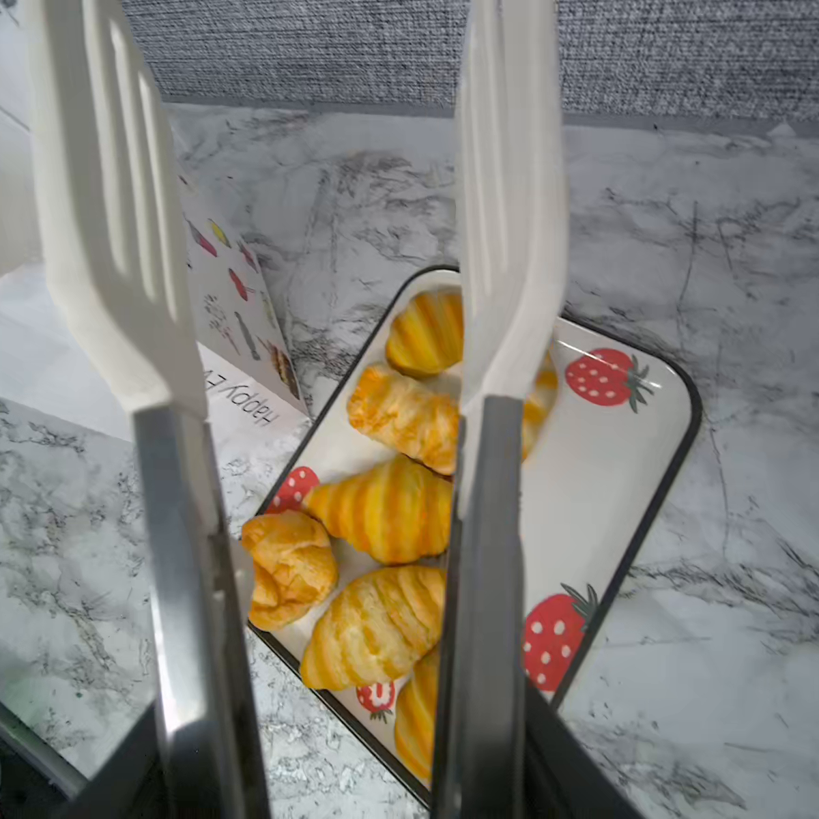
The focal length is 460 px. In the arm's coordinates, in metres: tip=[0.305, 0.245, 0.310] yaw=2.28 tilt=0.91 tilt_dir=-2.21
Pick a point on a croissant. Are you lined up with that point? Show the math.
Croissant: at (380, 626)
Spot straight below the gripper: (469, 628)
Error right in the image ≈ -0.057 m
Error up in the image ≈ 0.001 m
Image right, in the arm's axes = (cos(yaw), sin(yaw)) = (cos(2.28), sin(2.28)) = (-0.651, 0.759)
Image up, in the arm's axes = (-sin(yaw), cos(yaw)) = (-0.759, -0.651)
Move = error right × image right + error up × image up = -0.057 × (-0.651, 0.759) + 0.001 × (-0.759, -0.651) = (0.036, -0.044) m
Goal = tip + move = (0.305, 0.245) + (0.036, -0.044) = (0.341, 0.201) m
Distance to move = √(0.036² + (-0.044)²) = 0.057 m
Lined up (within 0.02 m)? 0.057 ≥ 0.02, so no
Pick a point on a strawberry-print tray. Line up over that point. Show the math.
Strawberry-print tray: at (602, 462)
Spot straight below the gripper: (469, 628)
Error right in the image ≈ 0.115 m
Error up in the image ≈ 0.114 m
Image right, in the arm's axes = (cos(yaw), sin(yaw)) = (cos(2.28), sin(2.28)) = (-0.651, 0.759)
Image up, in the arm's axes = (-sin(yaw), cos(yaw)) = (-0.759, -0.651)
Move = error right × image right + error up × image up = 0.115 × (-0.651, 0.759) + 0.114 × (-0.759, -0.651) = (-0.161, 0.013) m
Goal = tip + move = (0.305, 0.245) + (-0.161, 0.013) = (0.144, 0.258) m
Distance to move = √((-0.161)² + 0.013²) = 0.162 m
Lined up to begin with (within 0.02 m)? 0.162 ≥ 0.02, so no
